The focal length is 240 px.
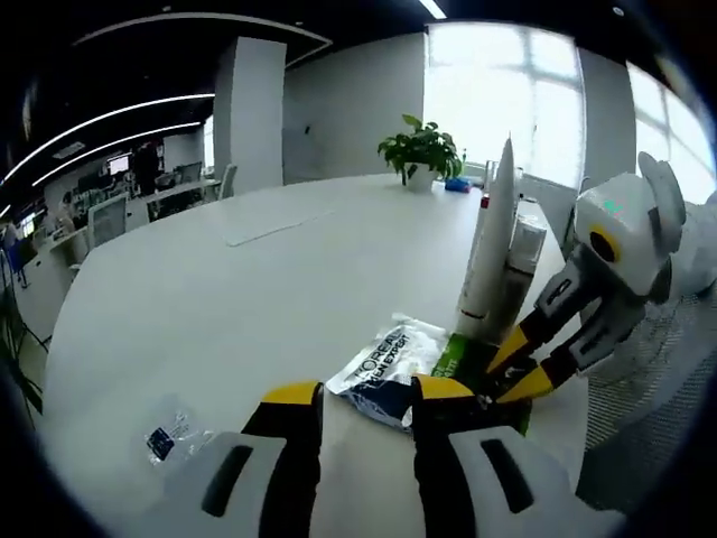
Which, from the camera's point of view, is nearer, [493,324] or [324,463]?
[324,463]

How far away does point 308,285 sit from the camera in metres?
0.30

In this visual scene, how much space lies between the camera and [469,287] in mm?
192

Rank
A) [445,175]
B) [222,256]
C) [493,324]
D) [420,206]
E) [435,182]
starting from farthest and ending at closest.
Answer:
1. [435,182]
2. [445,175]
3. [420,206]
4. [222,256]
5. [493,324]

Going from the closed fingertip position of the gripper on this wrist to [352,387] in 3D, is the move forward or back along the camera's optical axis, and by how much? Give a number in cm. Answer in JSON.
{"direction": "forward", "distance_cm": 4.1}

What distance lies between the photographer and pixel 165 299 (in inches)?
9.72

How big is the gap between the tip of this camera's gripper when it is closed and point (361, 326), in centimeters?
10.9

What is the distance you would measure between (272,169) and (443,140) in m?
2.40

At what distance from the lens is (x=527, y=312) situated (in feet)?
0.82

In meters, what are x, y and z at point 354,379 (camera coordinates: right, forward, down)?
(-0.007, 0.173, 0.086)

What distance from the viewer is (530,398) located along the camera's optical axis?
0.397 feet

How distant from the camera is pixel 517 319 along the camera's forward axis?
23.7cm

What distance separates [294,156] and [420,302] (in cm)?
372.8

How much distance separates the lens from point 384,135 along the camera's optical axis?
2.48 meters

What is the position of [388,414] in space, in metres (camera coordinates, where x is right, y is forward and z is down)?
(0.018, 0.145, 0.102)

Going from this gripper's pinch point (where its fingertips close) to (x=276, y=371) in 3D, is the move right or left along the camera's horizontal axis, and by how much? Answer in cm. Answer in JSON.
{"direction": "left", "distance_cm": 7.1}

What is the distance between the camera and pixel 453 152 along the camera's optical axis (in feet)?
2.90

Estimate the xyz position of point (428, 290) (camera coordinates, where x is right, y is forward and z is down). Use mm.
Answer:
(83, 294, 27)

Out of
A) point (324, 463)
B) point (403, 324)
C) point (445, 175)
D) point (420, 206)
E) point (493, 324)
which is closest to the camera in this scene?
point (324, 463)

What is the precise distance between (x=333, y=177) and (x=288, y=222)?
2813 mm

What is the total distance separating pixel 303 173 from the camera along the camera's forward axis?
334.7cm

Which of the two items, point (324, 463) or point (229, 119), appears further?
point (229, 119)

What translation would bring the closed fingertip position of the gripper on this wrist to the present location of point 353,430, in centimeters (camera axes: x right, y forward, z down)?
(-0.4, 1.1, 6.0)

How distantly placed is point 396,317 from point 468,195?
1.03m

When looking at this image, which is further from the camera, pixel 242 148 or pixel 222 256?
pixel 242 148

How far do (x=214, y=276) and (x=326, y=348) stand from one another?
0.23m

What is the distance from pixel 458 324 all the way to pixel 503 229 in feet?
0.34
